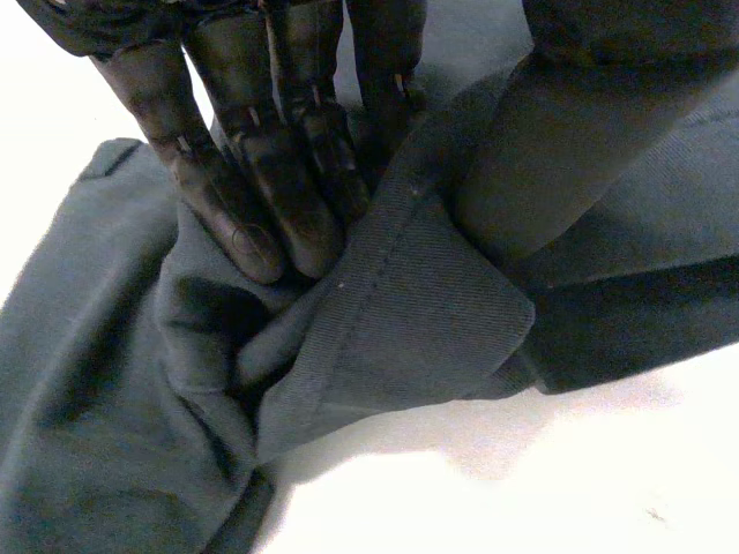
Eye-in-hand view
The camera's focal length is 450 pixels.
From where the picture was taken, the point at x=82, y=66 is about fifty-nine centimetres away.
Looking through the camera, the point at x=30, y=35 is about fifty-five centimetres away.
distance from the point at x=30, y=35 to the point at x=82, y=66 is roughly six centimetres
